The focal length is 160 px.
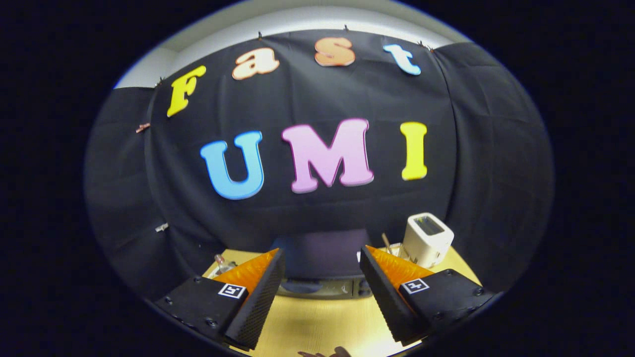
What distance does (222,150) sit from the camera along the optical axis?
62.0 cm

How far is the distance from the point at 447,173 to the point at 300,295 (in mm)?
961

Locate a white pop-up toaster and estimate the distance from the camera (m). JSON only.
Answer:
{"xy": [428, 239], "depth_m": 0.381}

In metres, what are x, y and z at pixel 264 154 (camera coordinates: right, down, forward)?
(-0.244, -0.128, 0.640)

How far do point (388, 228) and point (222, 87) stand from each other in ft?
3.860

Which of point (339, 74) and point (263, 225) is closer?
point (339, 74)

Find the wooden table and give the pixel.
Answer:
(323,322)

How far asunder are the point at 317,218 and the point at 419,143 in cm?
64.2

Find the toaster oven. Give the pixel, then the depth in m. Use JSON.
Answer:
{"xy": [321, 267], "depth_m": 0.375}

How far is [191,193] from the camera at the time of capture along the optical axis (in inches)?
25.00

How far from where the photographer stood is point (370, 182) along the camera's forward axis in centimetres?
68.5

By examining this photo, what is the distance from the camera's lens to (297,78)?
556mm

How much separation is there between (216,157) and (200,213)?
0.370 m

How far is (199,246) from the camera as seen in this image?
2.270 feet

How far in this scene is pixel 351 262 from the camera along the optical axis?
0.383 metres

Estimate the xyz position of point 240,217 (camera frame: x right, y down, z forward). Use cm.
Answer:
(-40.7, 21.2, 70.1)

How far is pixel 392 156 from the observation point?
665 millimetres

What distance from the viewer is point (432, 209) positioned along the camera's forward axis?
0.735 metres
